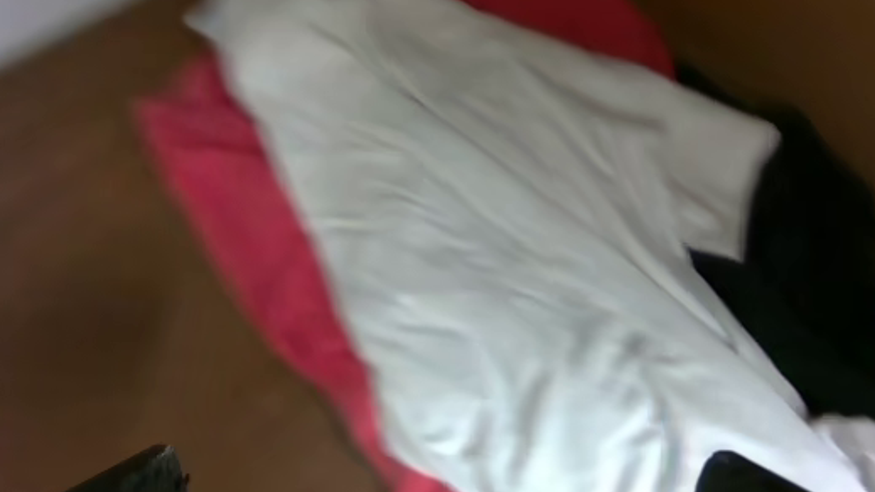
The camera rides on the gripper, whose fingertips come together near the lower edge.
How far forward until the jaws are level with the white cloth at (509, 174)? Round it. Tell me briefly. 25 cm from the fingertips.
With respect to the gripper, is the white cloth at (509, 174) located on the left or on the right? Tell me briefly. Hmm, right.
